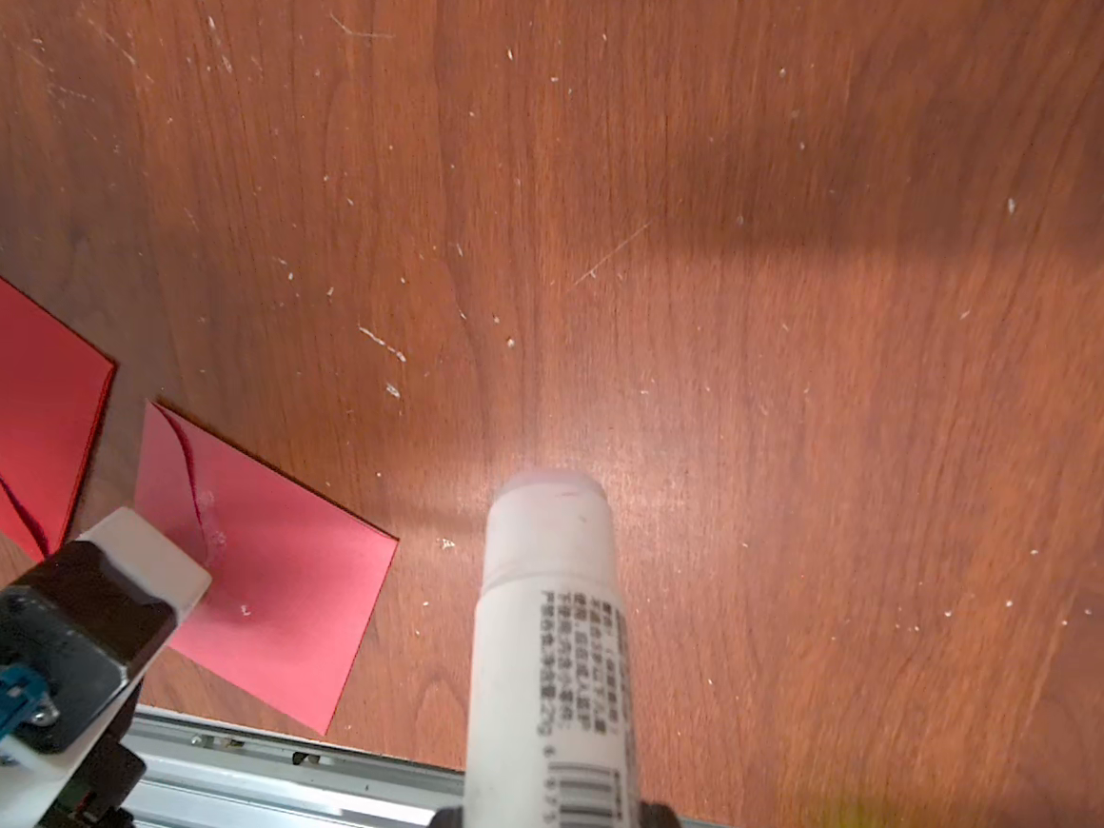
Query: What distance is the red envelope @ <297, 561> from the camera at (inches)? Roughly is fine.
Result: 10 inches, roughly.
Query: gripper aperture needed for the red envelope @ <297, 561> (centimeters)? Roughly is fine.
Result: Roughly 10 centimeters.
